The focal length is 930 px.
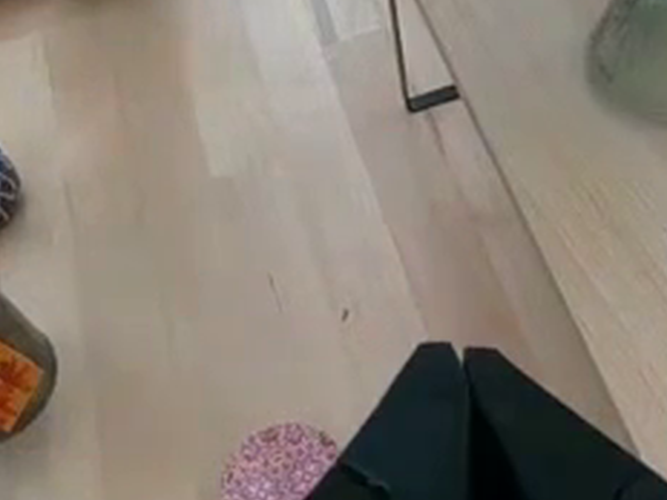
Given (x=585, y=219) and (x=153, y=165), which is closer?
(x=585, y=219)

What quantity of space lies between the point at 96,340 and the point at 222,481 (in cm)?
14.4

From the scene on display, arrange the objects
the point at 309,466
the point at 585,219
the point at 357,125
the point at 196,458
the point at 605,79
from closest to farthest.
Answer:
the point at 585,219
the point at 605,79
the point at 309,466
the point at 196,458
the point at 357,125

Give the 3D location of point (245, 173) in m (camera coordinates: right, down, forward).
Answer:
(-0.055, -0.049, 0.593)

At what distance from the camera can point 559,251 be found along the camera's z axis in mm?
358

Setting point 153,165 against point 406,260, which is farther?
point 153,165

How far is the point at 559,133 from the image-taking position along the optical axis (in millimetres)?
387

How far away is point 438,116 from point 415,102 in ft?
0.062

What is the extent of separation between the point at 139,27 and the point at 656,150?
0.431m

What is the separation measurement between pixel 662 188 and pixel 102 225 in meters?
0.358

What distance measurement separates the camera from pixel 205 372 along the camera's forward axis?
52.3 cm

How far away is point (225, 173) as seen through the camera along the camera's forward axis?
596 millimetres

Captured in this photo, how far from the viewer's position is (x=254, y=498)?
439mm

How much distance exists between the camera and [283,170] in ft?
1.934

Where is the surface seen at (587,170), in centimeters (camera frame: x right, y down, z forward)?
(10.4, -3.2, 37.5)

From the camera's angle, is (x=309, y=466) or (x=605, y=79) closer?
(x=605, y=79)

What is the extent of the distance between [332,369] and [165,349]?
0.323 feet

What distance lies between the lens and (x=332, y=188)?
0.576 metres

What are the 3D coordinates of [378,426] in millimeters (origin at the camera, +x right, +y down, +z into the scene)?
(4, 16, 82)

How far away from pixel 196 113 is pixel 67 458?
241 mm

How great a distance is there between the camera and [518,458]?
0.077 m

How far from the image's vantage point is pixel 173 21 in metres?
0.680

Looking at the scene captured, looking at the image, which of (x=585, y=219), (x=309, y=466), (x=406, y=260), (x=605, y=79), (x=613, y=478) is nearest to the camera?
(x=613, y=478)
